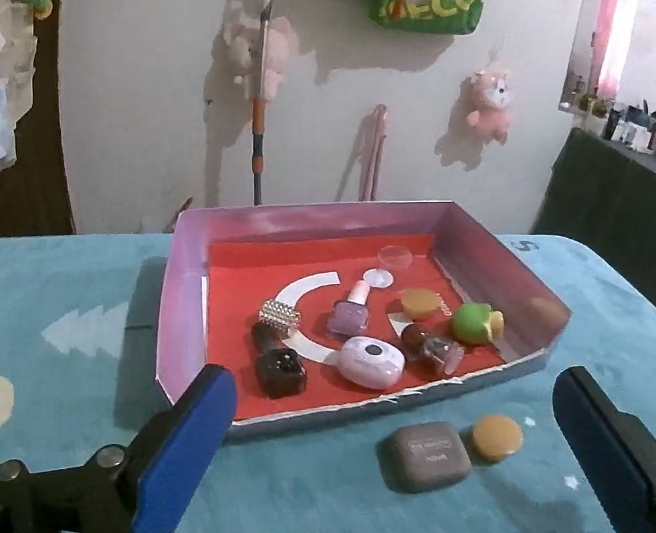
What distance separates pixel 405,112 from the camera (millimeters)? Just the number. 1254
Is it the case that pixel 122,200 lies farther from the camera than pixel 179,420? yes
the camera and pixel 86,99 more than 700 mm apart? yes
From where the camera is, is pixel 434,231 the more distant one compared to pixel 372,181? no
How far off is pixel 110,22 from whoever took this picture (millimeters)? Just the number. 960
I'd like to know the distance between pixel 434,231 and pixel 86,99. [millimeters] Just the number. 1187
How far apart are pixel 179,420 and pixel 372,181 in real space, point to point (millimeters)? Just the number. 1300
